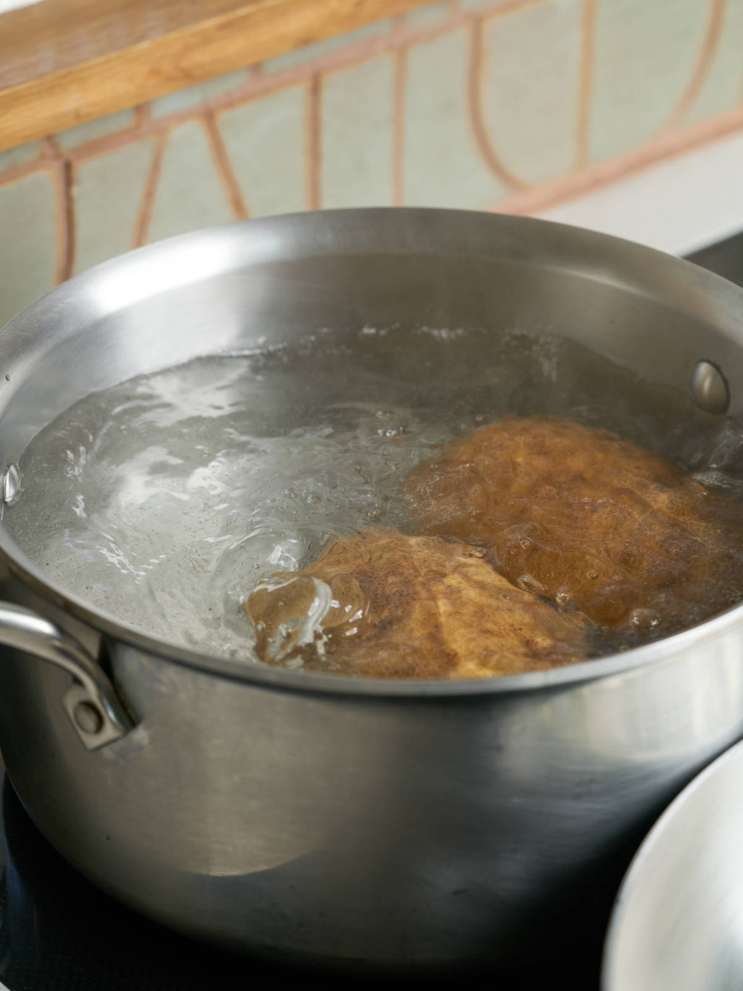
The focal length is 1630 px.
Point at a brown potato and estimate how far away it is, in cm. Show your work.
Location: (407, 614)
Opposite edges: (247, 602), (582, 628)
Apparent size = √((582 − 247)² + (628 − 602)²) = 336 px
True size ≈ 10.0 cm
Distance from the camera = focal length × true size / apparent size = 1630 × 10.0 / 336 = 48.5 cm
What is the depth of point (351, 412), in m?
0.576
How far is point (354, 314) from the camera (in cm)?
59.2
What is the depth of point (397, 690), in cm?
42.3
